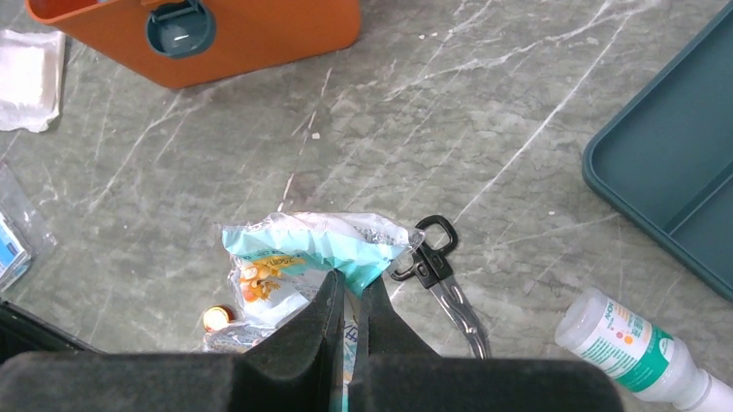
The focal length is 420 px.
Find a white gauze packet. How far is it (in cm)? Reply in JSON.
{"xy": [21, 90], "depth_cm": 43.0}
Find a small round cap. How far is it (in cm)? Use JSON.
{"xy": [715, 407], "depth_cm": 24.8}
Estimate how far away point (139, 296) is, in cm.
39.4
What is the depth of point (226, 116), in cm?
38.9
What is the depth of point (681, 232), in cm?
29.1
